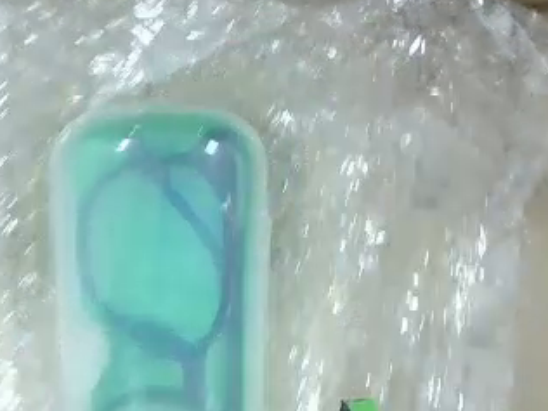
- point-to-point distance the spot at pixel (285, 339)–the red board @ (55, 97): not found
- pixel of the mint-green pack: (162, 352)
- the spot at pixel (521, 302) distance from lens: 201 millimeters
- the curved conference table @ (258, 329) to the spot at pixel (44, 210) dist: no curved conference table visible
